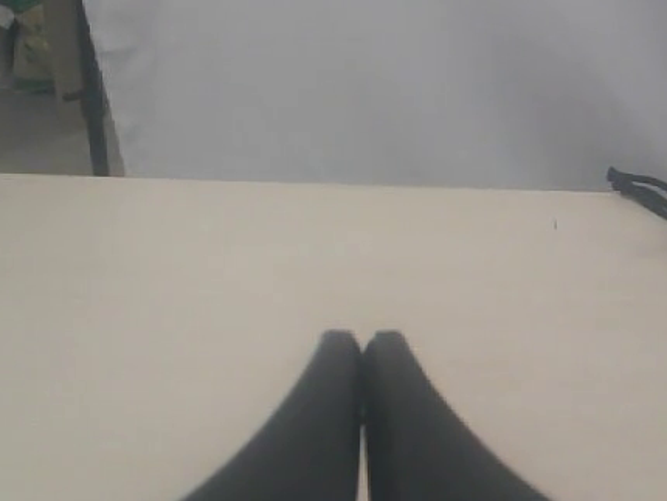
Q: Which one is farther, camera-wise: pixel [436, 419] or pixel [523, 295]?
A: pixel [523, 295]
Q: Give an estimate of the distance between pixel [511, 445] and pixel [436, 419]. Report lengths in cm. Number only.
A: 32.0
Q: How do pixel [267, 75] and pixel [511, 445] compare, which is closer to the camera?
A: pixel [511, 445]
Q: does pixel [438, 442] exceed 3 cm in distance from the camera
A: Yes.
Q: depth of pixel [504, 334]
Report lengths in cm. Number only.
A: 46.8
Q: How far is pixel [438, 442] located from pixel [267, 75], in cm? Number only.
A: 71.6
